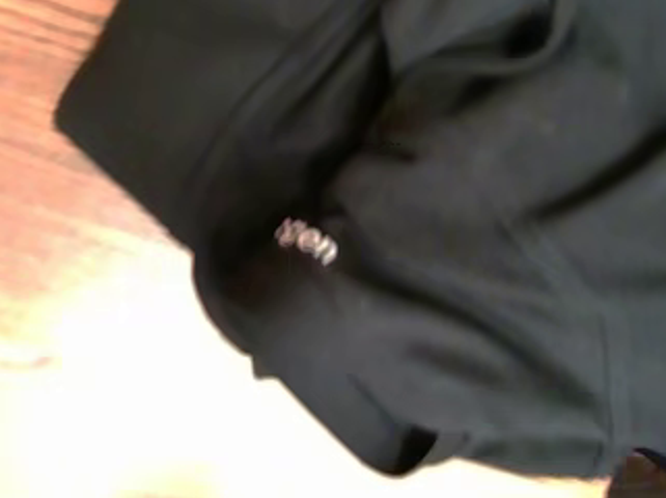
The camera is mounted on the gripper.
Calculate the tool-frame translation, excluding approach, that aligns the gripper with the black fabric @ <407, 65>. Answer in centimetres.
3.7 cm right, 2.4 cm up.

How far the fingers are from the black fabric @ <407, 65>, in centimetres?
About 16.3 cm.

